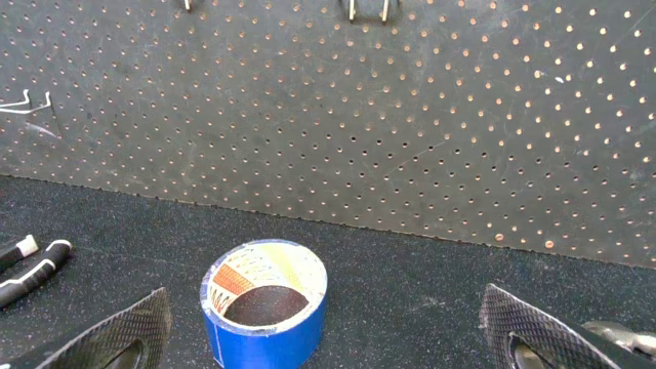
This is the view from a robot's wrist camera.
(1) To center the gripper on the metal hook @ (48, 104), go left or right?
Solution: Left.
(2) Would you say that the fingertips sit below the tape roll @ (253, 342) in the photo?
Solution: No.
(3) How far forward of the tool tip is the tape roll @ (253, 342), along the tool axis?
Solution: 60 millimeters.
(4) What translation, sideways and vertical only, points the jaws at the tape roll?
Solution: Left: 45 millimeters and down: 105 millimeters.
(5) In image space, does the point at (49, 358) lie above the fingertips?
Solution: No.
